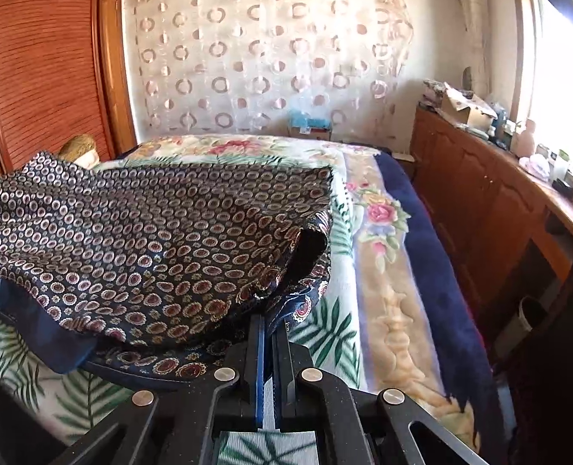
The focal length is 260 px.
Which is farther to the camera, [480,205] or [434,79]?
[434,79]

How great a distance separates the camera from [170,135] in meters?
2.124

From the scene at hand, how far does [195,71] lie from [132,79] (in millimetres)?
623

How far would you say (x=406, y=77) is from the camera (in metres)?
1.610

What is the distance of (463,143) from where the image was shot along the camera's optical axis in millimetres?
1185

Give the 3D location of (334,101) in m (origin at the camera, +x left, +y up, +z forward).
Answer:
(-0.376, 1.002, 1.840)

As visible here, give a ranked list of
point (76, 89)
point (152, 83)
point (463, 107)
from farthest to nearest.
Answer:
point (152, 83)
point (463, 107)
point (76, 89)

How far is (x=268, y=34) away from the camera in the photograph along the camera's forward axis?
62.13 inches

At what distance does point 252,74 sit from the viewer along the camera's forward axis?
178.0cm

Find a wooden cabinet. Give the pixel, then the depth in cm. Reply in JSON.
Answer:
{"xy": [474, 204], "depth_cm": 110.5}

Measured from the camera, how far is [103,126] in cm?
117.0

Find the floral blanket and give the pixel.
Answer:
(388, 264)

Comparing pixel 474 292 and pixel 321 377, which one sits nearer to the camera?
pixel 321 377

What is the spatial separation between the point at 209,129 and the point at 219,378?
2.291 m

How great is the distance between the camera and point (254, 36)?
1590mm

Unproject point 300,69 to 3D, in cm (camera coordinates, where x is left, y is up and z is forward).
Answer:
(-12.1, 122.4, 173.4)

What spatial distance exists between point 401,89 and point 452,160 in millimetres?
747

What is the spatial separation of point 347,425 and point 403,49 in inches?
86.01

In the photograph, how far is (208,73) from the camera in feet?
5.843
